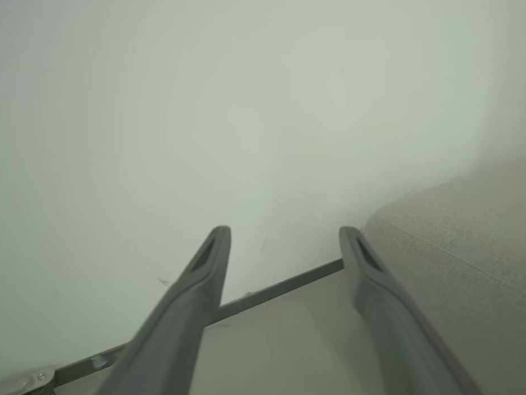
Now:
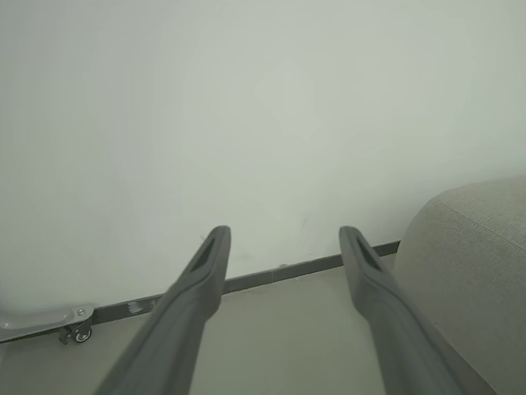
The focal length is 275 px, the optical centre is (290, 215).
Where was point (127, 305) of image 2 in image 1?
[91, 361]
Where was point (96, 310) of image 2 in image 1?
[57, 371]
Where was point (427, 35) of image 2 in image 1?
[350, 66]
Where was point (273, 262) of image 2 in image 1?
[238, 293]
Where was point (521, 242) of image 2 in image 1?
[448, 247]
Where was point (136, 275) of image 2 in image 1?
[96, 328]
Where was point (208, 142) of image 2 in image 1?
[155, 187]
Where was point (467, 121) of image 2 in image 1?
[399, 137]
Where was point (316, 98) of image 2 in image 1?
[256, 133]
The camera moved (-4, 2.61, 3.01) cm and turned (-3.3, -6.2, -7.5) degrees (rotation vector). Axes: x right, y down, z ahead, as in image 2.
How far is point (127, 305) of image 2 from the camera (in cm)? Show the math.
In image 1: (91, 361)
Lens distortion: too large to triangulate
Estimated depth ~ 69.2 cm
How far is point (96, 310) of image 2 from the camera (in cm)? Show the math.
In image 1: (57, 371)
Lens distortion: too large to triangulate
Estimated depth ~ 66.5 cm
